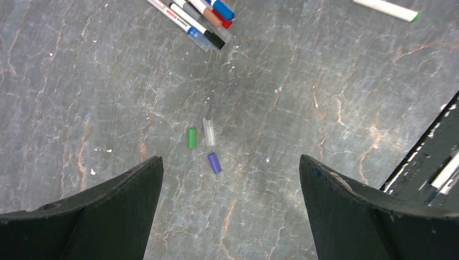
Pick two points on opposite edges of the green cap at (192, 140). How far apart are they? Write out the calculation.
Real span ~ 3.2 cm
Edge pixels: (192, 128), (192, 148)
Span in pixels = 148 - 128 = 20 px
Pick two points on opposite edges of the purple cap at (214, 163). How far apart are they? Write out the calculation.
Real span ~ 3.3 cm
Edge pixels: (211, 153), (218, 173)
Span in pixels = sqrt((218 - 211)**2 + (173 - 153)**2) = 21 px
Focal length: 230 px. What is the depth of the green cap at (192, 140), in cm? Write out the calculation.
Distance from the camera = focal length * real span / span in pixels = 230 * 3.2 / 20 = 36.8 cm
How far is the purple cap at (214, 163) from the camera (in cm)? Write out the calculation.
Distance from the camera = focal length * real span / span in pixels = 230 * 3.3 / 21 = 36.1 cm
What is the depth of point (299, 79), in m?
0.351
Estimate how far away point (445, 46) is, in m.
0.331
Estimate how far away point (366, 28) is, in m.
0.339
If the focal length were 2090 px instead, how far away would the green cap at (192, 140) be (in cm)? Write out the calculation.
Distance from the camera = focal length * real span / span in pixels = 2090 * 3.2 / 20 = 334.4 cm
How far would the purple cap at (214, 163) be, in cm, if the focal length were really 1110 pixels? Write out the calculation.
Distance from the camera = focal length * real span / span in pixels = 1110 * 3.3 / 21 = 174.4 cm
